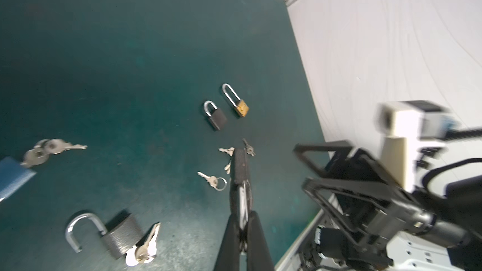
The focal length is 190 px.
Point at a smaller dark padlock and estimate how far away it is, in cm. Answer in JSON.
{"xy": [217, 119], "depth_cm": 33.7}
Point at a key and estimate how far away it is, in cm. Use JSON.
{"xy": [56, 145], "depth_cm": 18.8}
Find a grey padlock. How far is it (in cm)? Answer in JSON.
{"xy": [124, 235], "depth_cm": 20.3}
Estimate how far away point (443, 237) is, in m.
0.210
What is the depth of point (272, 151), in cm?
45.0
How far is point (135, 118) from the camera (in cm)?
24.9
